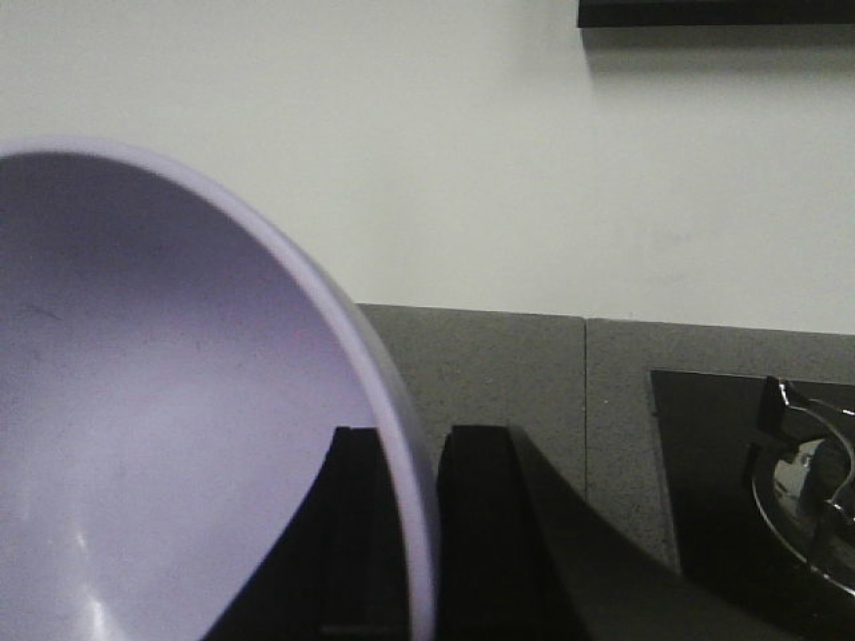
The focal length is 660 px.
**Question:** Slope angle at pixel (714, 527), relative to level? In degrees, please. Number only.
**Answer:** 1

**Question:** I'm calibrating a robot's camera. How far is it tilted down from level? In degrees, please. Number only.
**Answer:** 30

